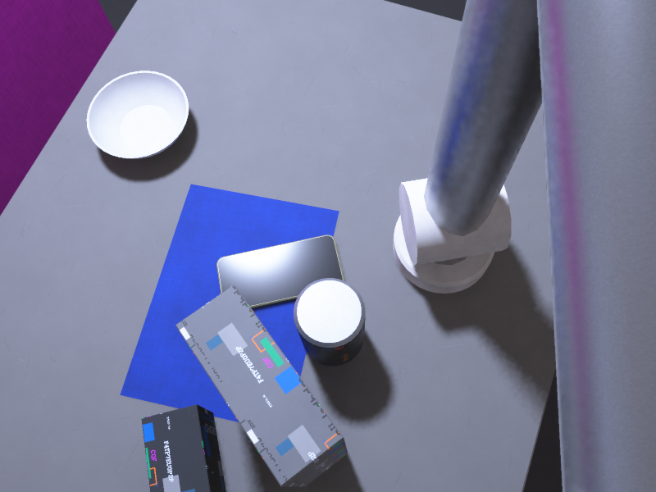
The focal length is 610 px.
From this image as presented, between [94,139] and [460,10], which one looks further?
[460,10]

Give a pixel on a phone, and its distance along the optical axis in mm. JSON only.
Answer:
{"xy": [280, 270], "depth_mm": 750}

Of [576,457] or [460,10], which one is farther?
[460,10]

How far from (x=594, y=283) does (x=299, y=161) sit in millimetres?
609

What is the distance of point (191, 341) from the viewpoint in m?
0.498

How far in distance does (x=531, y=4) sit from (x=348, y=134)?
1.638ft

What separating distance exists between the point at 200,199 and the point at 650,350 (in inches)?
25.57

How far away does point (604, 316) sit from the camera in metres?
0.234

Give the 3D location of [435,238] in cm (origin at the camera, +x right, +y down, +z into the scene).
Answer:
(11.2, -0.8, 63.2)

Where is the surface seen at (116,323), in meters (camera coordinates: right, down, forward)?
(-0.258, 0.094, 0.744)

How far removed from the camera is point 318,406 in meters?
0.475

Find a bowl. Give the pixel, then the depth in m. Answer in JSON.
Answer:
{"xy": [138, 115], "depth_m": 0.849}

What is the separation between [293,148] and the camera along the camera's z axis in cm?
82.2

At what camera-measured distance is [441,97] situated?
0.842m

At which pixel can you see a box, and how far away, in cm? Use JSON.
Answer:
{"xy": [262, 389], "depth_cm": 48.2}

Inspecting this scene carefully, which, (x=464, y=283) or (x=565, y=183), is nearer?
(x=565, y=183)

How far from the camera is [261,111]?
84.6cm

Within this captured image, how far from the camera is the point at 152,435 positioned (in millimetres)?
617

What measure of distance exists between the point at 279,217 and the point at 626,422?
590mm

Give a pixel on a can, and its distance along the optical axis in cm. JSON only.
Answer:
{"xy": [330, 321], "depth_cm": 62.0}

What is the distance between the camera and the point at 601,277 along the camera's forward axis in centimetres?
23.4
